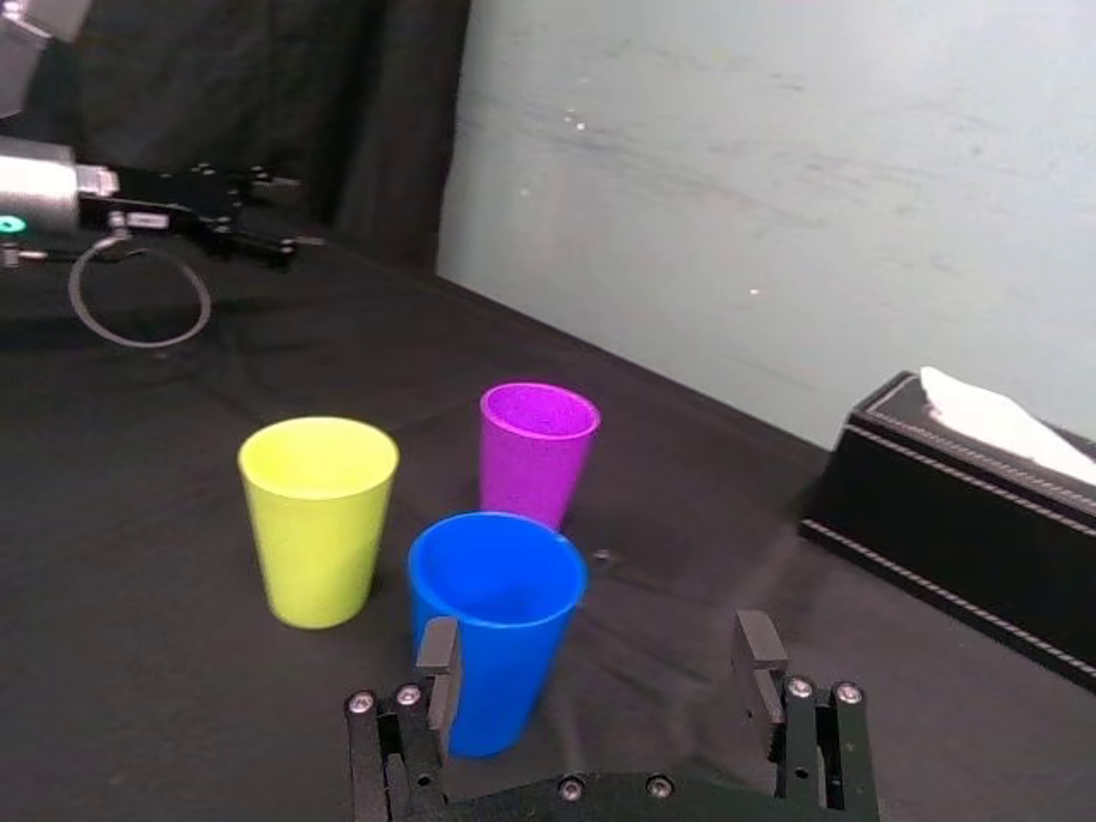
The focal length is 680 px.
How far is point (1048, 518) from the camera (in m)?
0.35
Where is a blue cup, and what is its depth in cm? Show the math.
Pixel: (504, 574)
Edges: (492, 513), (513, 743)
Apparent span = √((513 - 492)² + (743 - 513)²) = 231 px
Physical span ≈ 9.3 cm
Distance from the camera = focal length × physical span / apparent span = 680 × 9.3 / 231 = 27.4 cm
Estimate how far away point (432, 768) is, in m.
0.14
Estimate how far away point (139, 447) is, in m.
0.41
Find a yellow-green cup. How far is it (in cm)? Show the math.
Pixel: (317, 471)
Edges: (310, 418), (352, 616)
Apparent span = √((352 - 310)² + (616 - 418)²) = 202 px
Physical span ≈ 9.4 cm
Distance from the camera = focal length × physical span / apparent span = 680 × 9.4 / 202 = 31.6 cm
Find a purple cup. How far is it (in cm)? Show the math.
Pixel: (516, 471)
Edges: (481, 437), (582, 464)
Apparent span = √((582 - 481)² + (464 - 437)²) = 105 px
Physical span ≈ 5.5 cm
Distance from the camera = focal length × physical span / apparent span = 680 × 5.5 / 105 = 35.6 cm
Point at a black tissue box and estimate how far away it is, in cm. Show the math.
Pixel: (983, 531)
Edges: (942, 609), (1022, 459)
Apparent span = √((1022 - 942)² + (609 - 459)²) = 170 px
Physical span ≈ 9.9 cm
Distance from the camera = focal length × physical span / apparent span = 680 × 9.9 / 170 = 39.6 cm
